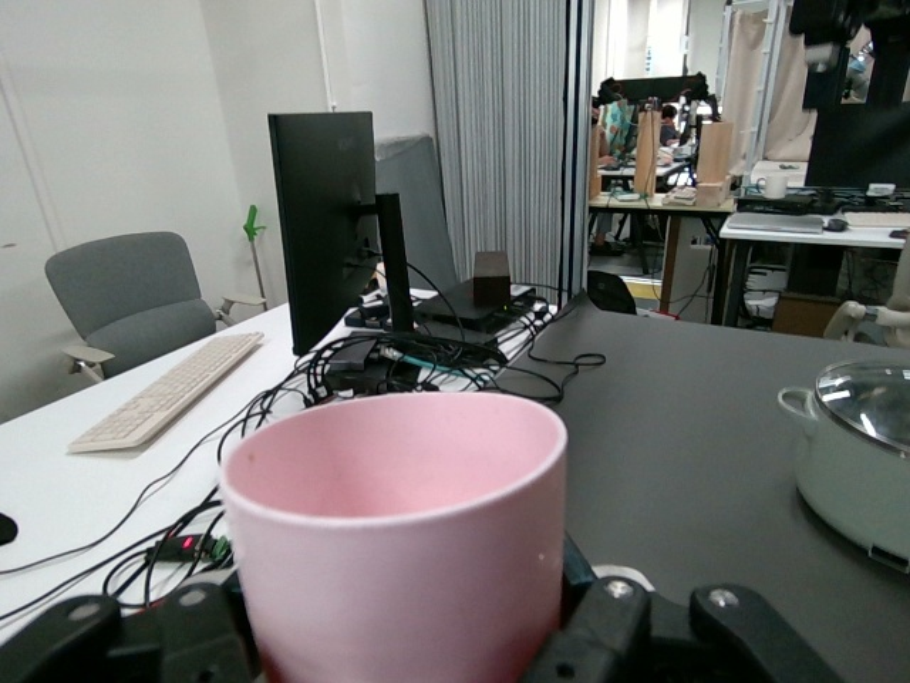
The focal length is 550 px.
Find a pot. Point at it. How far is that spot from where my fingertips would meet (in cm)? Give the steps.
Where the fingertips would meet: pixel (425, 555), depth ≈ 16.4 cm
Pot: pixel (855, 416), depth ≈ 56.6 cm
Ahead = object depth − fingertip depth = 56.6 − 16.4 = 40.2 cm
Right of the fingertips ≈ 42.1 cm
Down from the fingertips ≈ 0.9 cm
Straight-line distance = √(ahead² + right² + down²) = √(40.2² + 42.1² + 0.9²) = 58.2 cm
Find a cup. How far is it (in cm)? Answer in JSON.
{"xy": [395, 518], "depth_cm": 8.6}
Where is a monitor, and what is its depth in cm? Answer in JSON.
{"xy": [873, 150], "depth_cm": 219.6}
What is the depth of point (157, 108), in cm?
217.5
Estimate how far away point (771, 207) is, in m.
2.302
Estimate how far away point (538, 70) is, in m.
2.253
